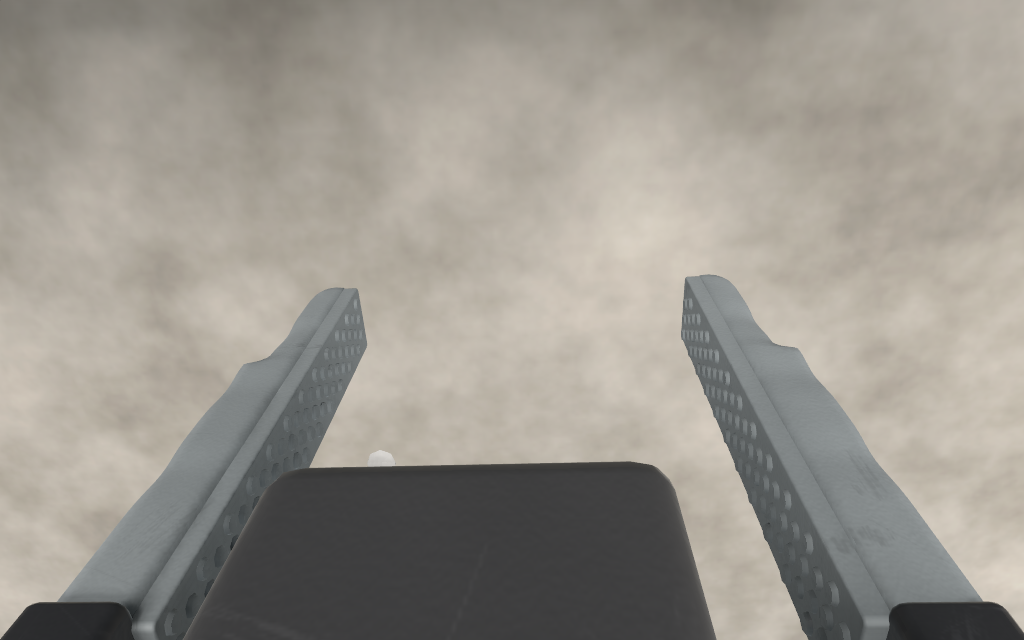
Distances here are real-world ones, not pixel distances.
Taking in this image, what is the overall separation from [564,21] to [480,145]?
137mm

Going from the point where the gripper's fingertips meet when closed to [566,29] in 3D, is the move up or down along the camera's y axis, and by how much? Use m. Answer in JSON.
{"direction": "up", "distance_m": 0.264}

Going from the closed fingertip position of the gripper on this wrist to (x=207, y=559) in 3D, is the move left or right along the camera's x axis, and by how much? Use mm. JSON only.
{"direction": "left", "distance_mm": 43}

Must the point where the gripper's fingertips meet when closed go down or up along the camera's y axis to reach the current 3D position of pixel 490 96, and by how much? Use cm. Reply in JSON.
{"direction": "up", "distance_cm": 21.2}

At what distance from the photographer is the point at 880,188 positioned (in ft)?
2.171

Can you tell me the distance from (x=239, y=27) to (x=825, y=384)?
0.722 metres

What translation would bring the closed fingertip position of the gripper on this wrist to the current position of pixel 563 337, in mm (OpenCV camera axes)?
(56, 22, 580)

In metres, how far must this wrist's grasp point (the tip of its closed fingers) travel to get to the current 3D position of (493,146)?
0.517

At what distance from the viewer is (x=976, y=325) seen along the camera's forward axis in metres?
0.725

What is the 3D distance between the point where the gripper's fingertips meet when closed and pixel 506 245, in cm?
53.9

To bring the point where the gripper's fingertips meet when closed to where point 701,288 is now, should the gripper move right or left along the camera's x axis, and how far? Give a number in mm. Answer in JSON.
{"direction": "right", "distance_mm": 42}

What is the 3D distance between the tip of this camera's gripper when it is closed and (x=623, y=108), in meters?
0.519

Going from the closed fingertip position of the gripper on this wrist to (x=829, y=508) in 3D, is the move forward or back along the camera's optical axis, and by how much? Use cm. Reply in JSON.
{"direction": "back", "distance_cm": 8.0}

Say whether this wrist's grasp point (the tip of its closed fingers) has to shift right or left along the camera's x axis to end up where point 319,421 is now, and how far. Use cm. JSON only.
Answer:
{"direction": "left", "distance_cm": 4.2}

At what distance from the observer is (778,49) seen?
608mm

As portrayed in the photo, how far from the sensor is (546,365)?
765 mm

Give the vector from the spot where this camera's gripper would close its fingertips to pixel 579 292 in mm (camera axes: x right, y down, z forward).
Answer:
(71, -28, 554)

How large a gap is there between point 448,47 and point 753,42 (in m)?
0.281

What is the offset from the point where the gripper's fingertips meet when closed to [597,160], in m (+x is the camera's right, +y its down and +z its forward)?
(0.083, -0.157, 0.490)

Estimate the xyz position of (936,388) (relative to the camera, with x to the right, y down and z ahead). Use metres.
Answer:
(0.489, 0.079, 0.762)
